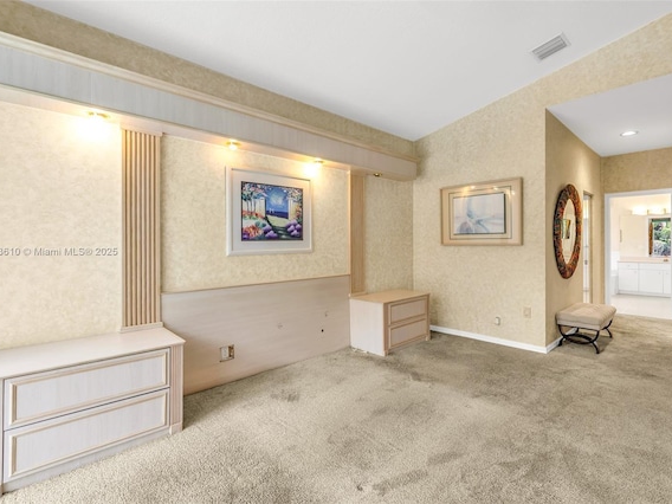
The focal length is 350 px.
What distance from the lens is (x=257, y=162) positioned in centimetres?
347

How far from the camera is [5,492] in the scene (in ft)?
6.12

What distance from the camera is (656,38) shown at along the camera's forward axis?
126 inches

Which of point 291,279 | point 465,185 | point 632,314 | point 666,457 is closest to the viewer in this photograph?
point 666,457

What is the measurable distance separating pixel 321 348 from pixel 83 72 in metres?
3.19

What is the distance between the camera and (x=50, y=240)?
2.40 meters

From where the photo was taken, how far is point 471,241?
4.56m

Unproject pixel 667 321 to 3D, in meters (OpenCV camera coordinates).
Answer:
(5.16, 1.08, 5.29)

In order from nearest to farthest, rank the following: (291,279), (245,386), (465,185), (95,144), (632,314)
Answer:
(95,144) → (245,386) → (291,279) → (465,185) → (632,314)

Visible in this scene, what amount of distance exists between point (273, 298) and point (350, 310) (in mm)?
1139

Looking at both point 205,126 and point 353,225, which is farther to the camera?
point 353,225

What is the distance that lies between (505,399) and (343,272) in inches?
85.4

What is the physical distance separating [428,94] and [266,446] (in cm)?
377

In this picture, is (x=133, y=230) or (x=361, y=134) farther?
(x=361, y=134)

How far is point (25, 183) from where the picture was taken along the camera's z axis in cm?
230

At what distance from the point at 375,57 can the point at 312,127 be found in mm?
866

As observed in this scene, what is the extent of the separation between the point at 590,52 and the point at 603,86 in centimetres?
39

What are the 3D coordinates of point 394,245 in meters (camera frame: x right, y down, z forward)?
(0.84, -0.09, 4.98)

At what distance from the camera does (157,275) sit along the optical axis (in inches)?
111

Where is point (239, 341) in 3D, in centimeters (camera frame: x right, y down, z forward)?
(-91, 84, 331)

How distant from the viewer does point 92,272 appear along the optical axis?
2574 millimetres

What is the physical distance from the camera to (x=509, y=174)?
4.21 metres

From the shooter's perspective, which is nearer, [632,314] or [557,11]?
[557,11]
